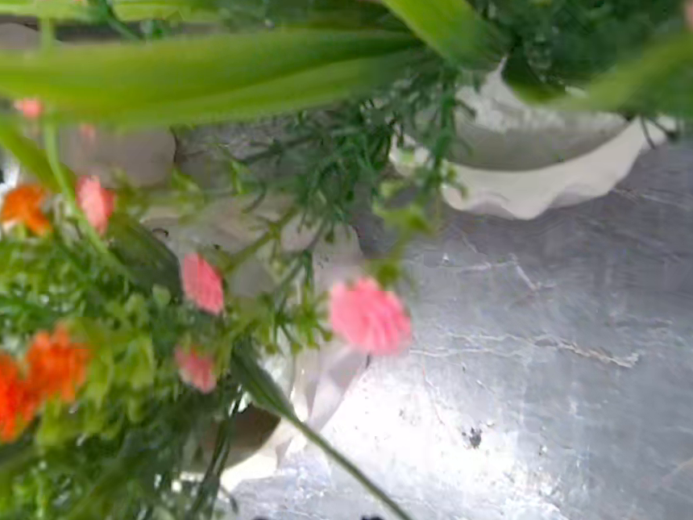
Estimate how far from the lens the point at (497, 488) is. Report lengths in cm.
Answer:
Roughly 22.1 centimeters from the viewpoint.
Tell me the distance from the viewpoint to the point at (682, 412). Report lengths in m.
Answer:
I'd say 0.203 meters.
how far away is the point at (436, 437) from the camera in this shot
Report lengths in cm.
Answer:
It's 22.5 centimeters away.
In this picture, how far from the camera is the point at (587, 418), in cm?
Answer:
Maybe 21.0 centimeters.
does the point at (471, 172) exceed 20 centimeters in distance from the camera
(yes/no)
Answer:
no
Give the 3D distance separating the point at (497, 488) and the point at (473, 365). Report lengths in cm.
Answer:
Estimated: 4.6 centimeters.
